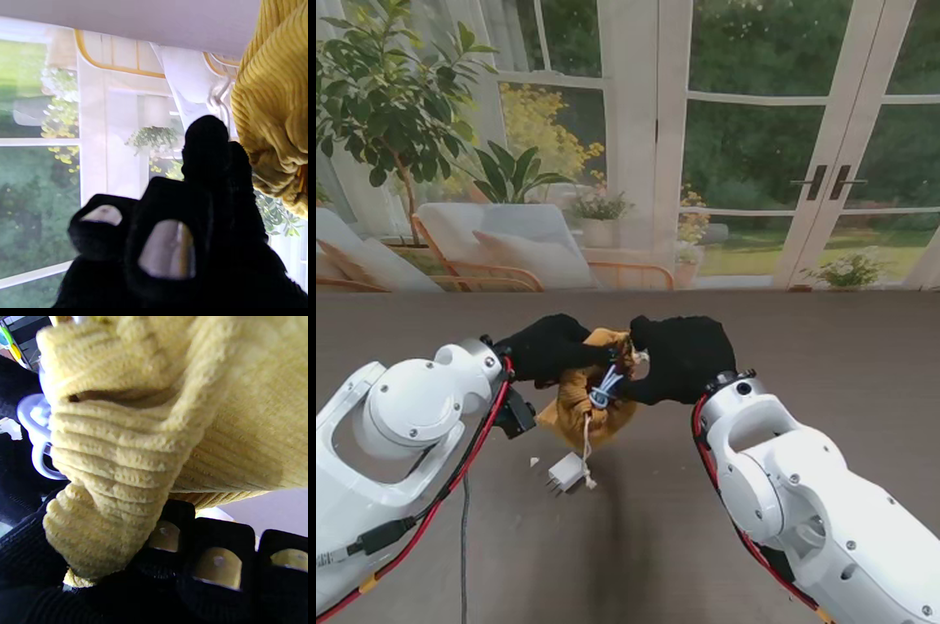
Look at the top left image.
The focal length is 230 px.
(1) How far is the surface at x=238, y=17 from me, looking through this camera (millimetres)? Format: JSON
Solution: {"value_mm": 386}
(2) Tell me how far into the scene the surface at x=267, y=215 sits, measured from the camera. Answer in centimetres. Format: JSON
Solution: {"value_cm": 67.9}
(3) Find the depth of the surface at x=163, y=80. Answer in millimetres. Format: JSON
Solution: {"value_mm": 525}
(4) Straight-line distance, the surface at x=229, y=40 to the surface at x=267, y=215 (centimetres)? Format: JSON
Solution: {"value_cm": 50.9}
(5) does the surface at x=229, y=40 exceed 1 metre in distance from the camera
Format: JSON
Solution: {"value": false}
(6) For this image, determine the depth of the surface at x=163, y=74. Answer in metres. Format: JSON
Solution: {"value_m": 0.526}
